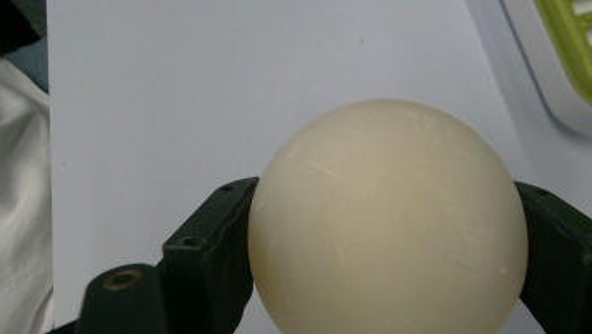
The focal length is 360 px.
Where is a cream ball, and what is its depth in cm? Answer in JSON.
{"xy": [389, 234], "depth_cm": 6.3}
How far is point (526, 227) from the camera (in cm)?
7.1
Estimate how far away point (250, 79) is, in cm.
17.9
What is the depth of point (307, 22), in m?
0.186
